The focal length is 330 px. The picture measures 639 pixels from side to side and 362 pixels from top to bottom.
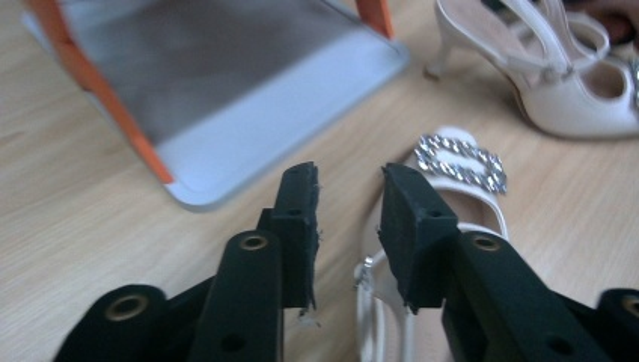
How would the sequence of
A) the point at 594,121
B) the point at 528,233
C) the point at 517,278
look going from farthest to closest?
1. the point at 594,121
2. the point at 528,233
3. the point at 517,278

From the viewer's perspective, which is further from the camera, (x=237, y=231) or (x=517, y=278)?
(x=237, y=231)

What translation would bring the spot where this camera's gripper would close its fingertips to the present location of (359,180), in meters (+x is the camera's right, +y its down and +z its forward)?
(0.019, -0.008, 0.125)

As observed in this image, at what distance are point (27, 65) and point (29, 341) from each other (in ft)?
0.724

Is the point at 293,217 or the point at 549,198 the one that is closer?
the point at 293,217

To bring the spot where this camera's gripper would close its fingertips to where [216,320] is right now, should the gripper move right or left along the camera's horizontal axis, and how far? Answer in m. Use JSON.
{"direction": "left", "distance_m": 0.026}

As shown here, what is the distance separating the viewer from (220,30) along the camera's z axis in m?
0.297

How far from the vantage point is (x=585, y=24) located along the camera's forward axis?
0.271 metres

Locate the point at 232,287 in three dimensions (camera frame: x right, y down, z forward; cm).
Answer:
(-1.6, 2.0, 6.0)

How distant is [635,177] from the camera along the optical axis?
0.851ft

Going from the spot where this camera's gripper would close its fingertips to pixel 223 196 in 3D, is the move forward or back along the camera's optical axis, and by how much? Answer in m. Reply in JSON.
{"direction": "forward", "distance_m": 0.099}

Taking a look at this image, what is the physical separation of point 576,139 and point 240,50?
0.299 meters

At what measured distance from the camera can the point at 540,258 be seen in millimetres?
219

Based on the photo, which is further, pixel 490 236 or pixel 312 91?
pixel 312 91

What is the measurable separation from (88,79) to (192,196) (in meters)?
0.086

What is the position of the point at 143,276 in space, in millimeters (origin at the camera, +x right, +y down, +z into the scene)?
(-104, 57, 193)

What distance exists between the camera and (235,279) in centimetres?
6.2

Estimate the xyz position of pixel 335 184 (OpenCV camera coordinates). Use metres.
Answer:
(0.011, 0.002, 0.236)

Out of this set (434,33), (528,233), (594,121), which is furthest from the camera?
(434,33)

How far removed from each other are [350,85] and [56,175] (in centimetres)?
22.6

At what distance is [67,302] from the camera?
18.3 centimetres

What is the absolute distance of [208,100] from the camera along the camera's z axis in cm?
25.5

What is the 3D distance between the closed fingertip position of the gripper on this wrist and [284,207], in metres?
0.035

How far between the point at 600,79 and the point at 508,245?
11.20 inches

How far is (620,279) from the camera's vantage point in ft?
0.704

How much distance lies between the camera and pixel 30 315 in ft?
0.585

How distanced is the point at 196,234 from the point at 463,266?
7.03 inches
